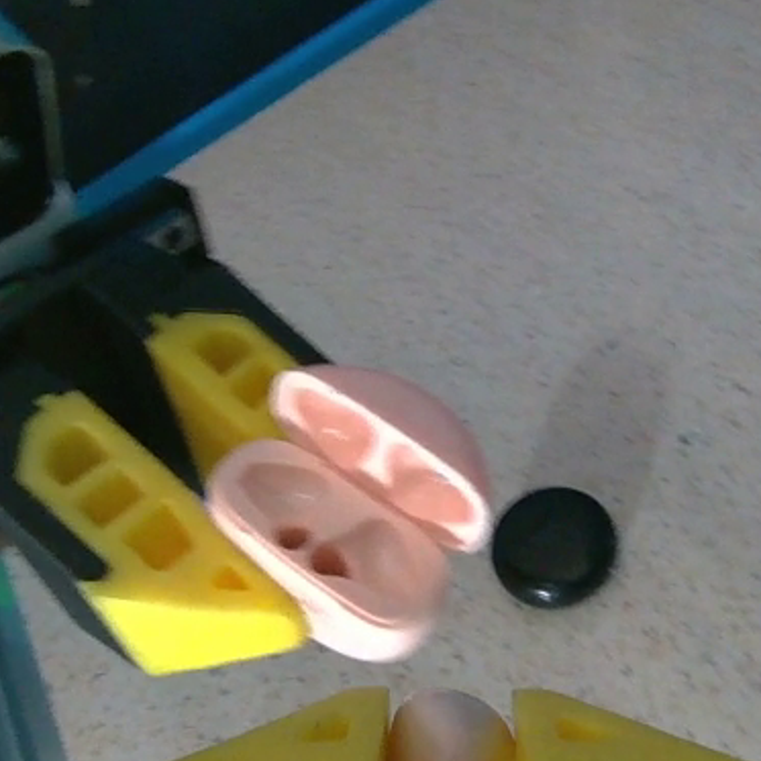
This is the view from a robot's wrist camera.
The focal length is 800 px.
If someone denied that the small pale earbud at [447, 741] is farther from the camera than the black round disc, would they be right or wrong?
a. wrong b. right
b
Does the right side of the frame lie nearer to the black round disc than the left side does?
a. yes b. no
a
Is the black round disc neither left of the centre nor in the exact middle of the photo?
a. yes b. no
a
